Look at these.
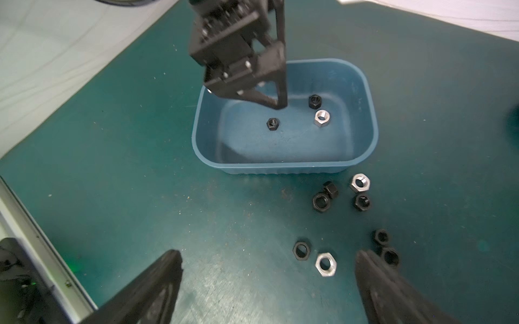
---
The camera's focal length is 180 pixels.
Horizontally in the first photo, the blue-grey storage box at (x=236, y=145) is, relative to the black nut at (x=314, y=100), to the left.
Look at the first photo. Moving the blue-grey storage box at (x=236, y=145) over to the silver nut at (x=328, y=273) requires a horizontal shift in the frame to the right.
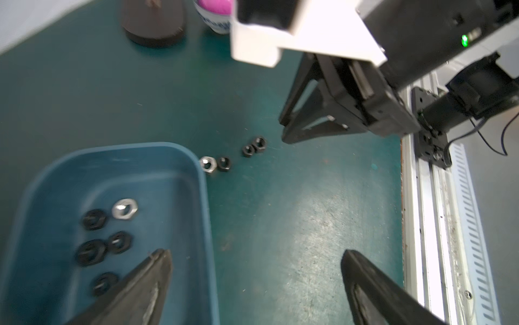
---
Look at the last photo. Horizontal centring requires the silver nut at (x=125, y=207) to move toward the right.
